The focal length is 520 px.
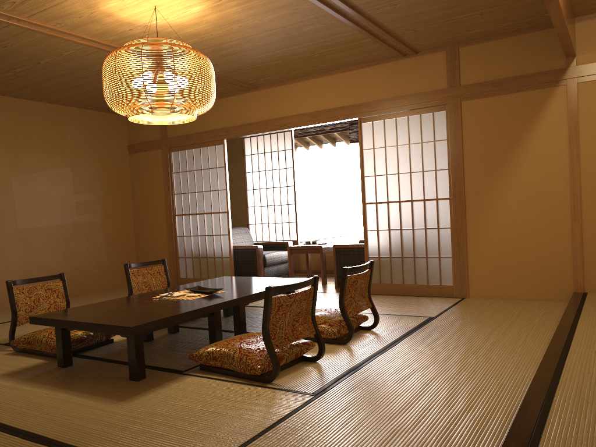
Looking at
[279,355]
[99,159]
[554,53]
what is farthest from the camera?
[99,159]

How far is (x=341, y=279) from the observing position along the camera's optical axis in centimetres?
358

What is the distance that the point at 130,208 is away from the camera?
24.9 ft

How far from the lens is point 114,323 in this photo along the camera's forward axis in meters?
3.00

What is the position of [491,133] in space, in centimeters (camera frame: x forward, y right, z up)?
(492, 184, 96)

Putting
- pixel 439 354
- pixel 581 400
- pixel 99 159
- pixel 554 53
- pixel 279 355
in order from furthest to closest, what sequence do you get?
pixel 99 159, pixel 554 53, pixel 439 354, pixel 279 355, pixel 581 400

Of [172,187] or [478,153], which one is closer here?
[478,153]

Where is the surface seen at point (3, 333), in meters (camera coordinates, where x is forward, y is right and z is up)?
(4.65, -2.66, -0.90)

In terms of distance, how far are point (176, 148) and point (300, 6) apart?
3678mm

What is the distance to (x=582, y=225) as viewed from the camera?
180 inches

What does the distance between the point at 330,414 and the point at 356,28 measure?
328 centimetres

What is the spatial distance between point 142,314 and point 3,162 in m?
3.95

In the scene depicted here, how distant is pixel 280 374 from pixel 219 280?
1906mm

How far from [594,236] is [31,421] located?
4.47 meters

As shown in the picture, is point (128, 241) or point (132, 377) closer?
point (132, 377)

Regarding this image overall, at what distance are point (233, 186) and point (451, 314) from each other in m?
5.17

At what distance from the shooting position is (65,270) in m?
6.68

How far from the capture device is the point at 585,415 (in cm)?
201

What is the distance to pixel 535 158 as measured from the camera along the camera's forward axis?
4.73m

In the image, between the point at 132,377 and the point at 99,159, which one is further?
the point at 99,159

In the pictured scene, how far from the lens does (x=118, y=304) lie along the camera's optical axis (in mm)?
3688

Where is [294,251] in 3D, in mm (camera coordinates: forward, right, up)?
(6863, -43, -230)

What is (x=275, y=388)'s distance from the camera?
2787mm
